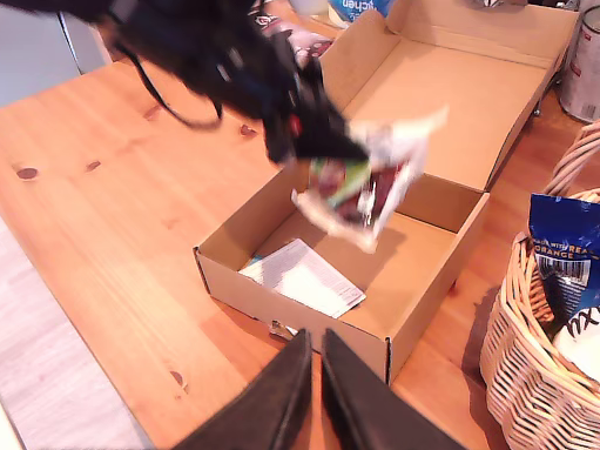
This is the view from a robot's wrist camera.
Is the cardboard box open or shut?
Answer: Open
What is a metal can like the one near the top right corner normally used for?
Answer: Storing food
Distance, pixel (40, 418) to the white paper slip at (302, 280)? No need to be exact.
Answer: 107 cm
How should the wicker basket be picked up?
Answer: By its handle, keeping it level
